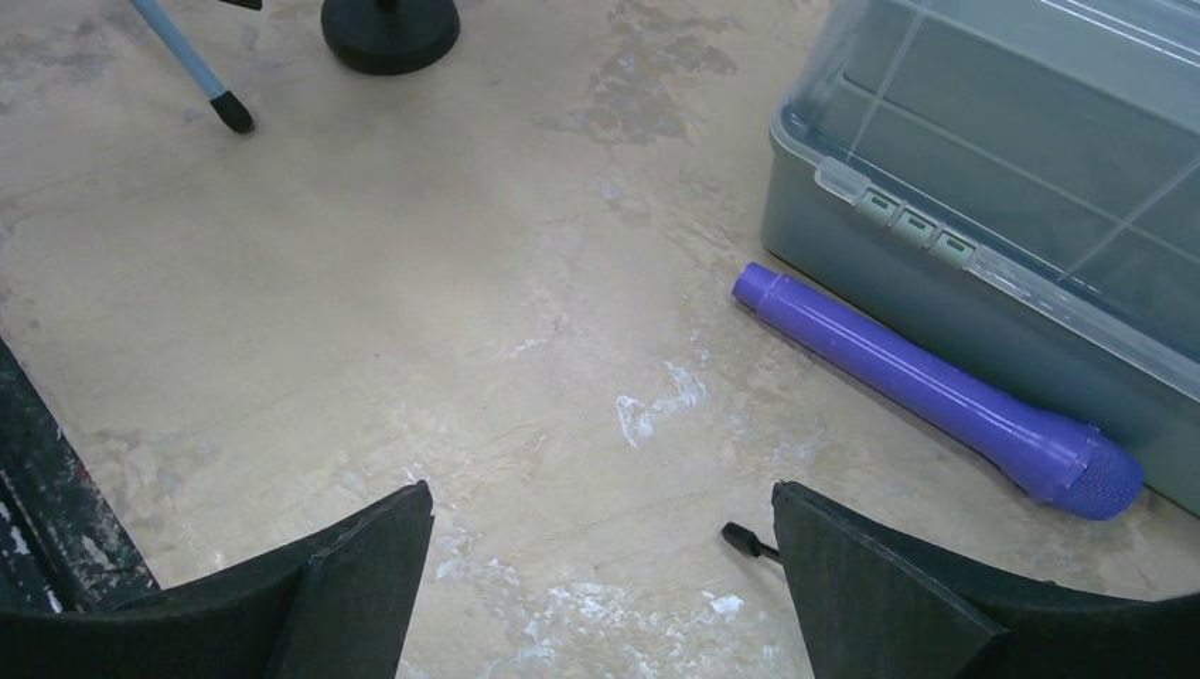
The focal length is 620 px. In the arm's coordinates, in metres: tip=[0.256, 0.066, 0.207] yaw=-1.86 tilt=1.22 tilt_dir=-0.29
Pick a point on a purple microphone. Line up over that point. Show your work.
Purple microphone: pixel (1056, 456)
Spot straight below the gripper: (602, 593)
Error right in the image ≈ 0.234 m
Error up in the image ≈ 0.056 m
Image right, in the arm's axes = (cos(yaw), sin(yaw)) = (cos(-1.86), sin(-1.86)) = (-0.285, -0.958)
Image up, in the arm's axes = (-sin(yaw), cos(yaw)) = (0.958, -0.285)
Move = error right × image right + error up × image up = 0.234 × (-0.285, -0.958) + 0.056 × (0.958, -0.285) = (-0.013, -0.240) m
Goal = tip + move = (0.256, 0.066) + (-0.013, -0.240) = (0.243, -0.174) m
Distance to move = √((-0.013)² + (-0.240)²) = 0.240 m
Lined up before the move (within 0.02 m)? 0.240 ≥ 0.02, so no
